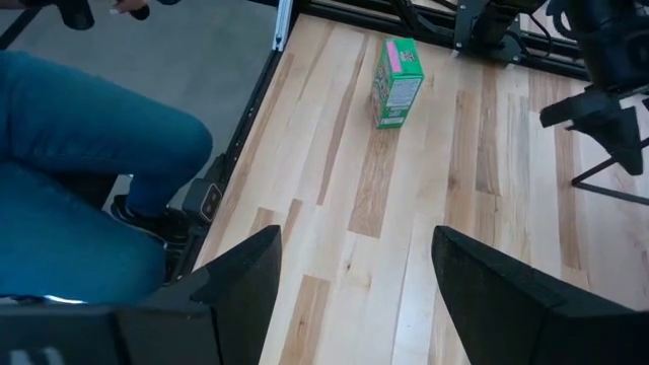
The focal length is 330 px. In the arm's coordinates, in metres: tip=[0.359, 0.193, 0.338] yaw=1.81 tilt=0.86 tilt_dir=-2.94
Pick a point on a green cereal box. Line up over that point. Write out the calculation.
Green cereal box: at (400, 74)
Spot straight below the gripper: (325, 330)
Error right in the image ≈ 0.092 m
Error up in the image ≈ 0.302 m
Image right, in the arm's axes = (cos(yaw), sin(yaw)) = (cos(1.81), sin(1.81)) = (-0.237, 0.972)
Image up, in the arm's axes = (-sin(yaw), cos(yaw)) = (-0.972, -0.237)
Move = error right × image right + error up × image up = 0.092 × (-0.237, 0.972) + 0.302 × (-0.972, -0.237) = (-0.315, 0.018) m
New position = tip + move = (0.359, 0.193) + (-0.315, 0.018) = (0.044, 0.211) m
Distance to move = √((-0.315)² + 0.018²) = 0.316 m
Lined up to begin with (within 0.02 m)? 0.316 ≥ 0.02, so no
